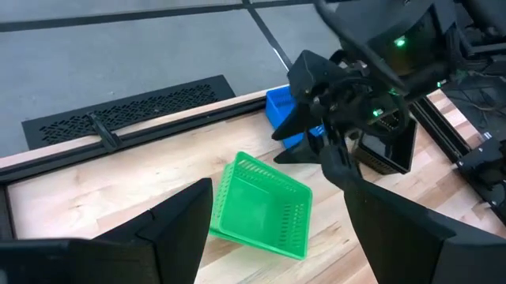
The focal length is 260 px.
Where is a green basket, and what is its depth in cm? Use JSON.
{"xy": [262, 199], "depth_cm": 44.4}
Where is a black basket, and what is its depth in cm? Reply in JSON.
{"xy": [371, 154], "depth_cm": 51.6}
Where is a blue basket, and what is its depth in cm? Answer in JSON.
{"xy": [281, 102], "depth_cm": 55.9}
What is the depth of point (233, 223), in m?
0.41
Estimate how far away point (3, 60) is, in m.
1.35
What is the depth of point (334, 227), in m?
0.47
